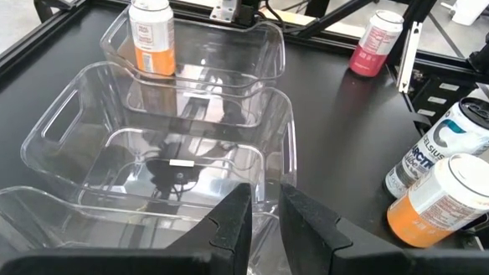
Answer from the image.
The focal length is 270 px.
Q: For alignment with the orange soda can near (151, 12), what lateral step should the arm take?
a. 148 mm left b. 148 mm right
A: a
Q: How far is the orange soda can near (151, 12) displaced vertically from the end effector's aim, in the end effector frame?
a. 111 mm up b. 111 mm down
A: a
